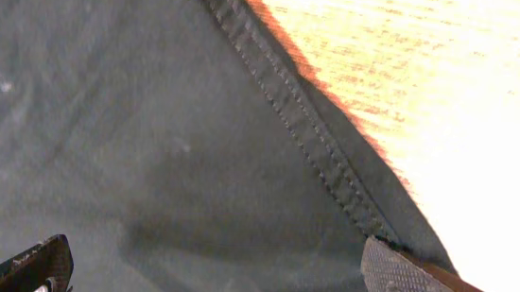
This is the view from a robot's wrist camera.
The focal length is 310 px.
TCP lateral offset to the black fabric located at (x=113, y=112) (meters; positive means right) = -0.041
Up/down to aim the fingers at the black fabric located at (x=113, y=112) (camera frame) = up
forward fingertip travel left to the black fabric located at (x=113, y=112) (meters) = 0.035
